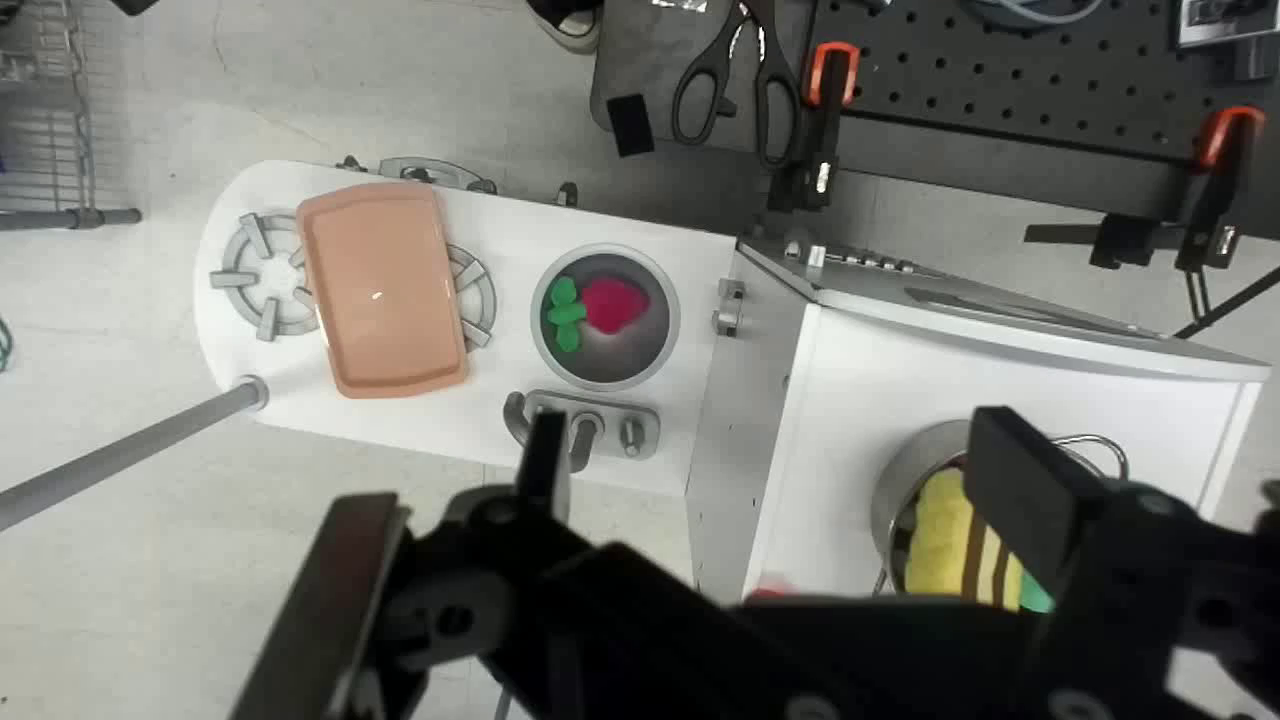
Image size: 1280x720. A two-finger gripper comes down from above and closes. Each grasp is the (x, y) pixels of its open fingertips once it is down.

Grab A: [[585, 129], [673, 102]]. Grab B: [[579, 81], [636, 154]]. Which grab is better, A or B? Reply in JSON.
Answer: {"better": "A", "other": "slips"}

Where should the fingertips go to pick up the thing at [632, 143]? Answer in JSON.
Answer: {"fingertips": [[599, 135], [665, 115]]}

